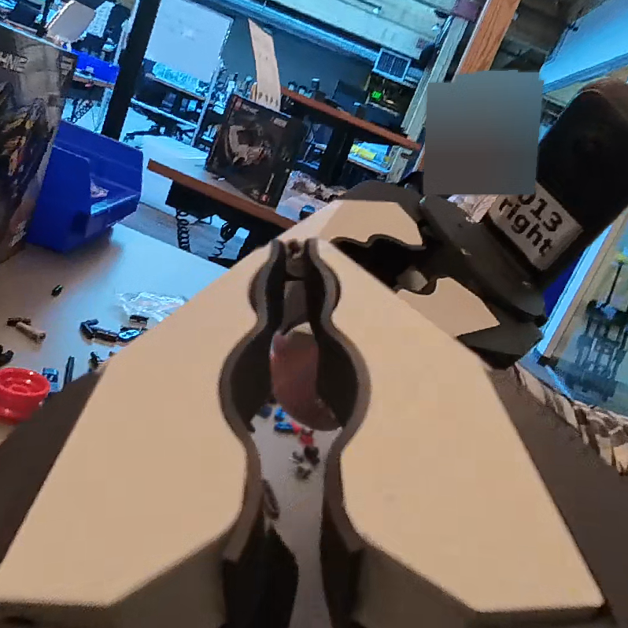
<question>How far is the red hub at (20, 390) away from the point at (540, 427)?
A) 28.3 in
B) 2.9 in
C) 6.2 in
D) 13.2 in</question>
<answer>D</answer>
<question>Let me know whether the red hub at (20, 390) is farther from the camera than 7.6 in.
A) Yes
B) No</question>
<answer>A</answer>
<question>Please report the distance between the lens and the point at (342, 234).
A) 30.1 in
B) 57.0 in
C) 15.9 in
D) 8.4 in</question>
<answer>D</answer>
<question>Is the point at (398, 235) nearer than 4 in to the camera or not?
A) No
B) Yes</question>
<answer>A</answer>
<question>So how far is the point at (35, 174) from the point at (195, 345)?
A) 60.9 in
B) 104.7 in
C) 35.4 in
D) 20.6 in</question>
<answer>D</answer>
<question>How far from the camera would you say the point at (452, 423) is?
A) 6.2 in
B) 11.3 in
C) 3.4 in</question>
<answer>C</answer>
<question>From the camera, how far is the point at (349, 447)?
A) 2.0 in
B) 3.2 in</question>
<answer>B</answer>
